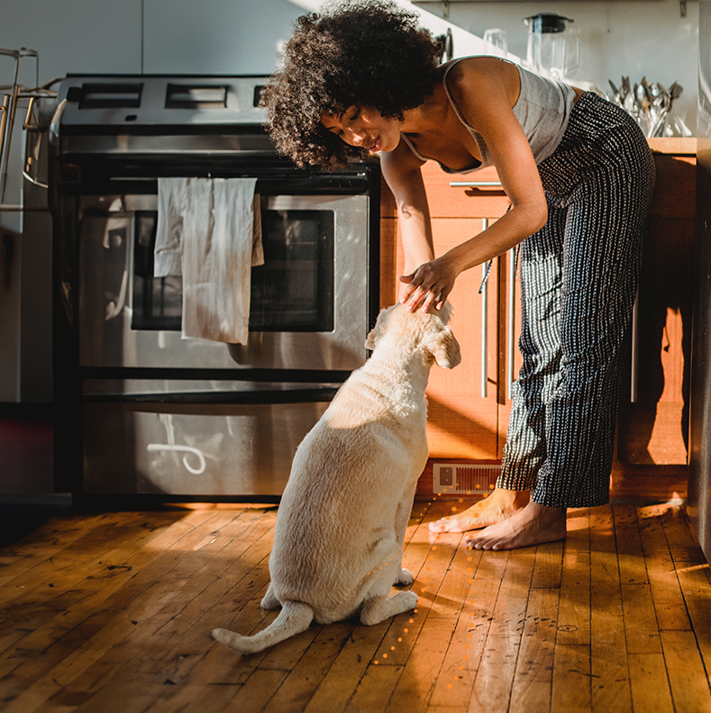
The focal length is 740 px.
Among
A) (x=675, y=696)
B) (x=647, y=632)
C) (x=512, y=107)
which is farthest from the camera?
(x=512, y=107)

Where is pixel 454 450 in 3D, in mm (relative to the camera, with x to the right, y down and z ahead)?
(326, 310, 2450)

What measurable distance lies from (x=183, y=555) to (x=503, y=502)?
0.92 m

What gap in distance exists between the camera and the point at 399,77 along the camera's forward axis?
1605 mm

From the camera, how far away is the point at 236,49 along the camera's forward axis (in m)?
3.16

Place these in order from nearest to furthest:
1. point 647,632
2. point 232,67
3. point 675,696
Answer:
point 675,696 < point 647,632 < point 232,67

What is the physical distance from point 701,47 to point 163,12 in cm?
226

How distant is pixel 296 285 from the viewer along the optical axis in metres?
2.38

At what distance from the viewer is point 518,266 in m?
2.35

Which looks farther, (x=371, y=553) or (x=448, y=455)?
(x=448, y=455)

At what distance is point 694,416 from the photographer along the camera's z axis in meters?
2.09

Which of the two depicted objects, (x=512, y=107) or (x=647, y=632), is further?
(x=512, y=107)

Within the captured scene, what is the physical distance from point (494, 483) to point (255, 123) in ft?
4.61

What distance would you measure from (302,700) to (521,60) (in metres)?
2.63

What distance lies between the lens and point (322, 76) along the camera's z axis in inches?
61.5

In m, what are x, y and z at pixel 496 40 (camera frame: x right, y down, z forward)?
(0.56, -1.26, 2.96)

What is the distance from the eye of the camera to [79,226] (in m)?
2.40

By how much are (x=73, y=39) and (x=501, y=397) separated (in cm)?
252

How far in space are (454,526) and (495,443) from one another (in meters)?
0.38

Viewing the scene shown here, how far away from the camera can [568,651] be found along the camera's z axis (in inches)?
53.9

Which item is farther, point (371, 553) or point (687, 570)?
point (687, 570)

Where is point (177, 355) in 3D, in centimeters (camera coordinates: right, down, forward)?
(-57, 0, 241)

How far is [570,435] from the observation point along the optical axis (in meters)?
2.00
